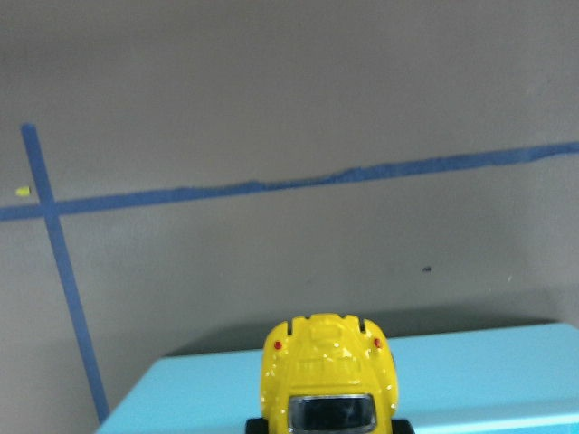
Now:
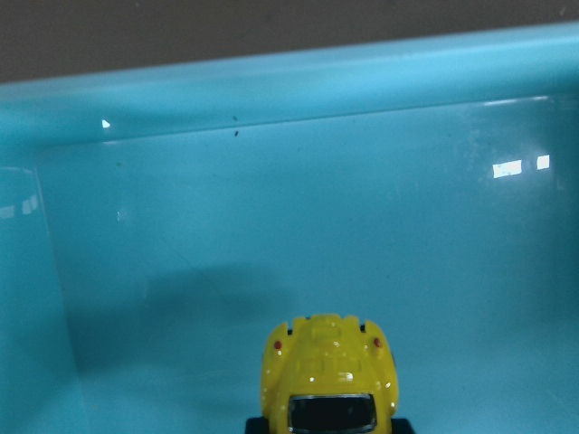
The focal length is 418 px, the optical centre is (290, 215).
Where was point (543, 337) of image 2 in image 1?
out of view
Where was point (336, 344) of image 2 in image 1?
moved
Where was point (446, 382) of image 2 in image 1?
out of view
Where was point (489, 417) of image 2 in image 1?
out of view
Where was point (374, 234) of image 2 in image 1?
hidden
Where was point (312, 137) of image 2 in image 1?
hidden
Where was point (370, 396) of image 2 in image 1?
moved
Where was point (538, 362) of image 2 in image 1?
out of view
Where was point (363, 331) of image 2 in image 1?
on the gripper
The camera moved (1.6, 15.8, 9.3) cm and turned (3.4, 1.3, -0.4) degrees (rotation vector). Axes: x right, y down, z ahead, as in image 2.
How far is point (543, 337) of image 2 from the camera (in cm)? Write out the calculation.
Same point in image 1: out of view, so can't triangulate
Depth by eye: about 21.6 cm
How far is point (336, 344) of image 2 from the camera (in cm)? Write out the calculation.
Same point in image 1: it moved, so can't triangulate
Depth by eye: about 13.5 cm
